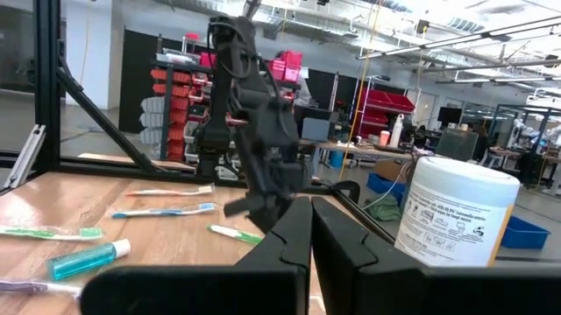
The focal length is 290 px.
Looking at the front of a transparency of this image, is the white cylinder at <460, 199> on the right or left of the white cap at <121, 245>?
right
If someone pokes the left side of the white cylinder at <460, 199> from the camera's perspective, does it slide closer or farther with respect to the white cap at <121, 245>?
farther
